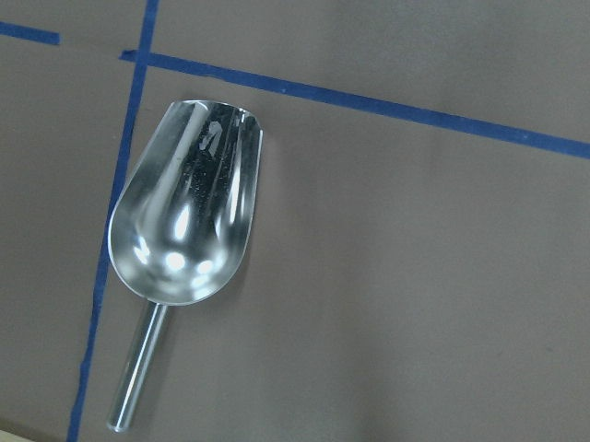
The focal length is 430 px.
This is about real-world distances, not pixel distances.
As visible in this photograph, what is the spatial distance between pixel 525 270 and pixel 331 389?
168 millimetres

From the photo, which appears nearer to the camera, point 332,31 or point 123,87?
point 332,31

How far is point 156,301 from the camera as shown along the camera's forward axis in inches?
11.61

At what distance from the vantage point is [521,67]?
0.946ft

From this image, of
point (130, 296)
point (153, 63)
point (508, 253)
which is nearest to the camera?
point (508, 253)

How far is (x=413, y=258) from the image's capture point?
1.020ft

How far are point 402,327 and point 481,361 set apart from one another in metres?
0.06

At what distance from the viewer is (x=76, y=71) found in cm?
33.7

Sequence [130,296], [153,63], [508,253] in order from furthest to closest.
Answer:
1. [130,296]
2. [153,63]
3. [508,253]

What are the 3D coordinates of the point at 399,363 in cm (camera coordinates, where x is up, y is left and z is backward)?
(-10.8, -7.8, -32.0)

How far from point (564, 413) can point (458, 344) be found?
8.9 cm

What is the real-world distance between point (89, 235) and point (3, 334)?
0.410ft

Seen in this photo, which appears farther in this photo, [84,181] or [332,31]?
[84,181]

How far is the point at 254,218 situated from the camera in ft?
1.07

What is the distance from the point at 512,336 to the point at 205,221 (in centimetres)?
23.5

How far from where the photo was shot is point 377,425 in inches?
12.86

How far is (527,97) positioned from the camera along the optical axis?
289 millimetres

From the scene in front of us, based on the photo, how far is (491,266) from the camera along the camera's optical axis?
30.3 cm

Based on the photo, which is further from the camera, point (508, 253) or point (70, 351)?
point (70, 351)

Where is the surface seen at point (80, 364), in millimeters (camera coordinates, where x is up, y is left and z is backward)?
(-123, 182, -360)

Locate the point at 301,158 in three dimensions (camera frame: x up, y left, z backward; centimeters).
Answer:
(4.5, -0.4, -31.6)

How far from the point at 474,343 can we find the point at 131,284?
248 millimetres

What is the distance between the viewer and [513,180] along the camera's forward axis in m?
0.30
